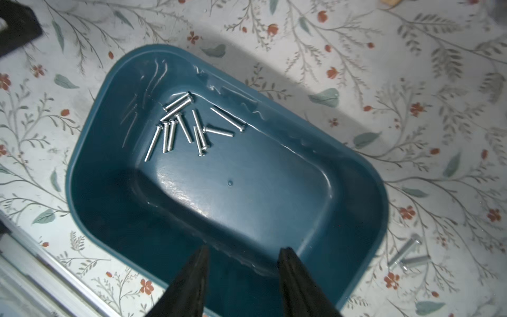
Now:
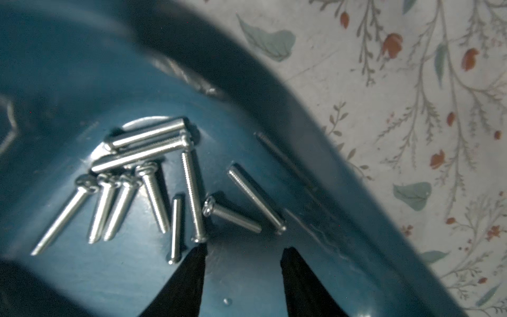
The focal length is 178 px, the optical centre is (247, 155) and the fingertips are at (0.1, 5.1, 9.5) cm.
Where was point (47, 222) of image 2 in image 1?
[148, 145]
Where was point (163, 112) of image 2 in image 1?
[180, 90]
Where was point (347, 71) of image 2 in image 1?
[254, 49]
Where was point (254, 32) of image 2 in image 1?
[208, 50]
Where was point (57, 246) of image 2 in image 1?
[153, 156]
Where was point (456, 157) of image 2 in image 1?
[345, 67]
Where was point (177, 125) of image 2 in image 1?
[186, 95]
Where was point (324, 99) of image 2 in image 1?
[247, 65]
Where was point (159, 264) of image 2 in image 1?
[193, 161]
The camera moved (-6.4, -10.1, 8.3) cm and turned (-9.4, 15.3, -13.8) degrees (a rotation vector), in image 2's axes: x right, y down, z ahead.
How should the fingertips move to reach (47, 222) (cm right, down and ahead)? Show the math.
Match in image 1: (148, 145)
Lens distortion: small
Without the rotation = (148, 145) rotated by (9.4, -15.3, 13.8) degrees = (78, 73)
Parallax in y = 73 - 222 = -149 px
Pixels from centre = 73 - 155 = -82 px
Depth = (focal length × move down - pixels from centre × move ahead) / parallax = (178 × (-10.1) - (-82) × 8.3) / (-149) = (-1797.8 - (-680.6)) / (-149) = -1117.2 / (-149) = 7.5 cm
Right of the camera = (x - centre x) × depth / focal length = (47 - 247) × 7.5 / 178 = -8.4 cm
Down from the camera = (y - centre y) × depth / focal length = (222 - 155) × 7.5 / 178 = 2.8 cm
From the fingertips = (right, down, depth) - fingertips = (-8.4, 2.8, 7.5) - (0.1, 5.1, 9.5) = (-8.5, -2.3, -2.0) cm
Between the fingers? no
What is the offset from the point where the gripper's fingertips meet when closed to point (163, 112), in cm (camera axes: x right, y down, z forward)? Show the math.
Match in image 1: (180, 90)
Lens distortion: small, but non-square pixels can throw off triangulation
Depth ≈ 7.8 cm
Right of the camera = (x - centre x) × depth / focal length = (163 - 247) × 7.8 / 178 = -3.7 cm
Down from the camera = (y - centre y) × depth / focal length = (112 - 155) × 7.8 / 178 = -1.9 cm
From the fingertips = (right, down, depth) - fingertips = (-3.7, -1.9, 7.8) - (0.1, 5.1, 9.5) = (-3.8, -7.0, -1.7) cm
Between the fingers? no
